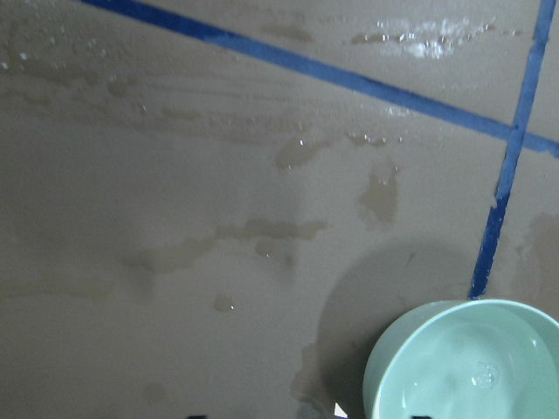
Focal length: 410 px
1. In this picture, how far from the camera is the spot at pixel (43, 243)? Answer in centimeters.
21.2 centimeters.
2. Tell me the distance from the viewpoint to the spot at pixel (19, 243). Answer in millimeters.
210 millimeters.
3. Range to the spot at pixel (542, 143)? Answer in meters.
0.252 meters.
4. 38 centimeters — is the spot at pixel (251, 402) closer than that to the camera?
Yep.
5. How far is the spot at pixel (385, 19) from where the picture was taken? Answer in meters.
0.237 meters.
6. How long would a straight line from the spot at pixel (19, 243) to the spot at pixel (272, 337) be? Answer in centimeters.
14.3 centimeters.
